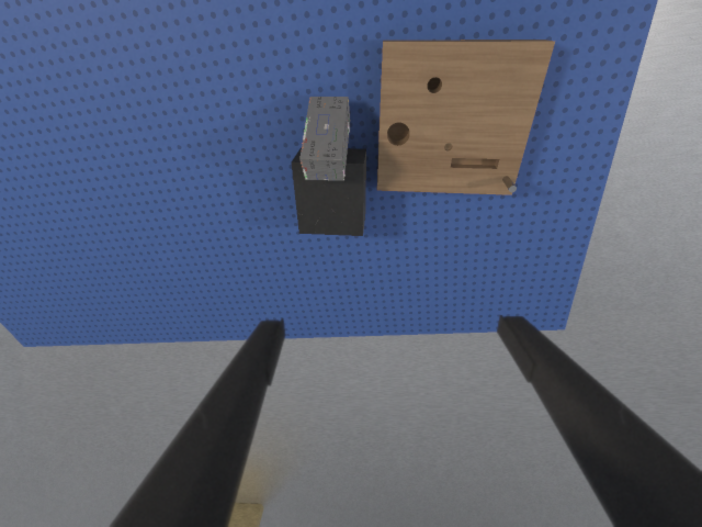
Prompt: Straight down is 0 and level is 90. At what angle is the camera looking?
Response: 36 deg

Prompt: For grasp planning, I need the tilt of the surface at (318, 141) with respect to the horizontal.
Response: 58 deg

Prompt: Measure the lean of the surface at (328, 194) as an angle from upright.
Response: 90 deg

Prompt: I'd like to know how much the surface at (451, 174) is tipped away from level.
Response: 1 deg

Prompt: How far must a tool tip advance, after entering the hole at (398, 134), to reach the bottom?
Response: 0.02 meters

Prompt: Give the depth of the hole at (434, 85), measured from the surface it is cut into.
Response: 0.02 meters

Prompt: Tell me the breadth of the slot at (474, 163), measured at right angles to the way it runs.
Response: 0.01 meters

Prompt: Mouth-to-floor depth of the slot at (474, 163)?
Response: 0.01 meters

